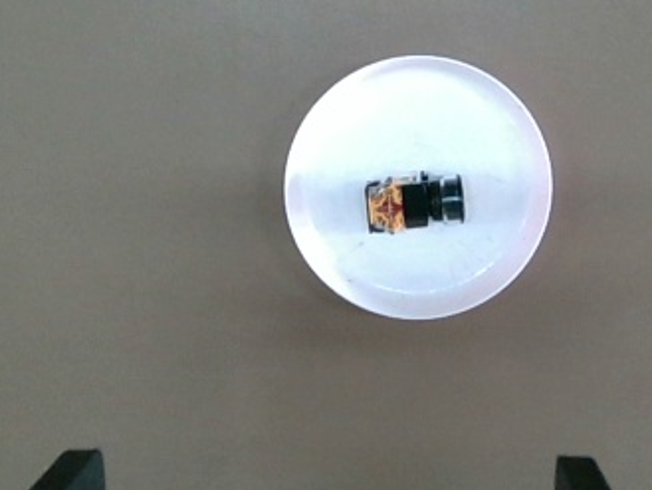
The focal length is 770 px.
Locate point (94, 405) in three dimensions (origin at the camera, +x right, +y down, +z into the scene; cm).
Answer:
(-17.3, 12.0, 60.0)

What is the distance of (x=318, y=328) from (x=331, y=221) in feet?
0.27

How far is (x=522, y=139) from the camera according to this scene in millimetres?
520

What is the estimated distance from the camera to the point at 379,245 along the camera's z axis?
55.2 cm

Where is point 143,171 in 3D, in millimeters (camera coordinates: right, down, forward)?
(-128, -53, 553)

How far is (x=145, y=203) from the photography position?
1.834ft

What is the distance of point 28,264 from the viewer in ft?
1.89

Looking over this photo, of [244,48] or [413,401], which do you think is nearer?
[244,48]

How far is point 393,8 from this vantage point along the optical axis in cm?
51.4

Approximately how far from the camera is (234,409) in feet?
1.95

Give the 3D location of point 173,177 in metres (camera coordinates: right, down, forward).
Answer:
(-0.107, -0.048, 0.553)

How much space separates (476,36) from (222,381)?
31.3cm

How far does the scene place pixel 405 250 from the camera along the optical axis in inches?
21.73

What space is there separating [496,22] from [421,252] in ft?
0.56

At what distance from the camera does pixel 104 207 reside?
562 millimetres

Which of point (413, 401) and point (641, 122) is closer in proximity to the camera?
point (641, 122)

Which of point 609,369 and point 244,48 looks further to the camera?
point 609,369

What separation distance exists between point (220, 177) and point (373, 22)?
15.3cm

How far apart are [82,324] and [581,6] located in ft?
1.39

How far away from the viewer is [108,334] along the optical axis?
1.921ft

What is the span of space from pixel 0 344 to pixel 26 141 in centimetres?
15.4
